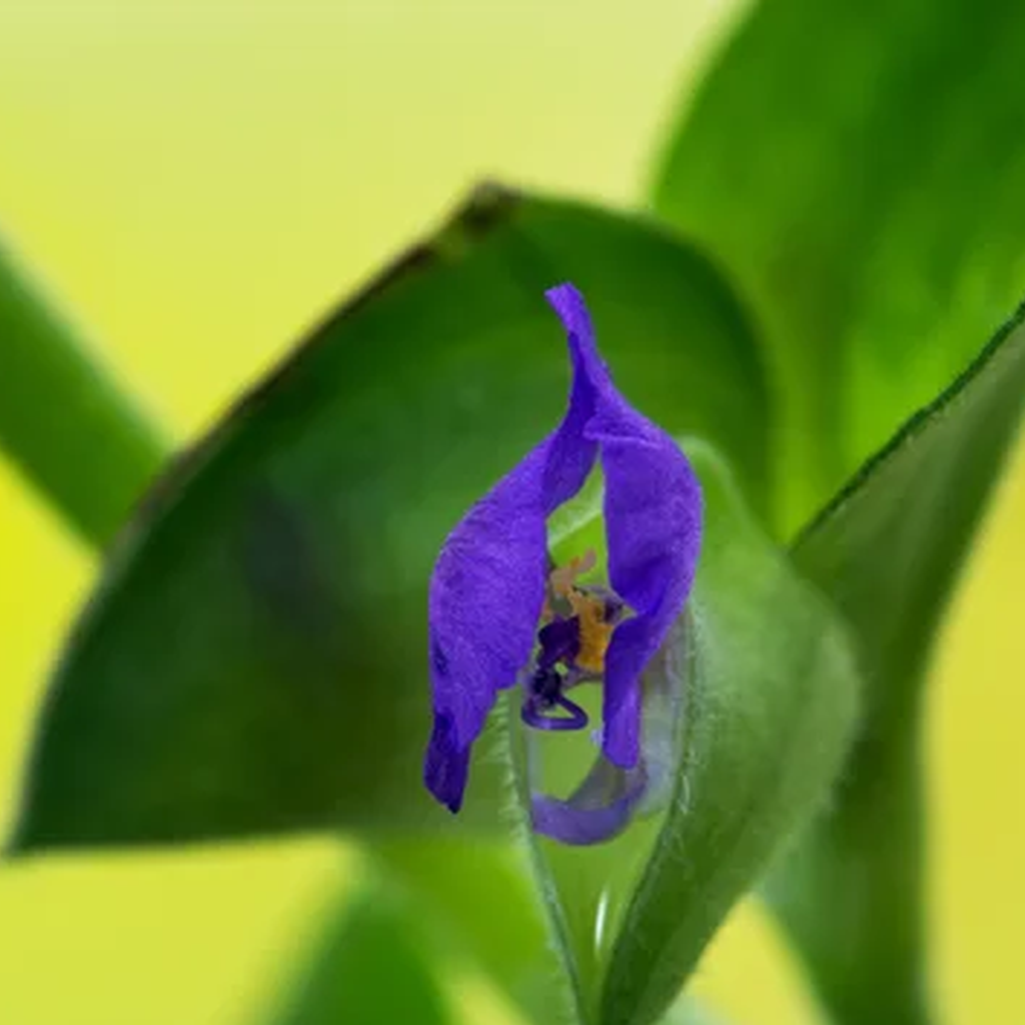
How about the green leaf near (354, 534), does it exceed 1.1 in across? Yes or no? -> no
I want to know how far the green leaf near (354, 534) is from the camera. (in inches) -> approximately 4.2 in
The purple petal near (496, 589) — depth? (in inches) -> approximately 3.5 in
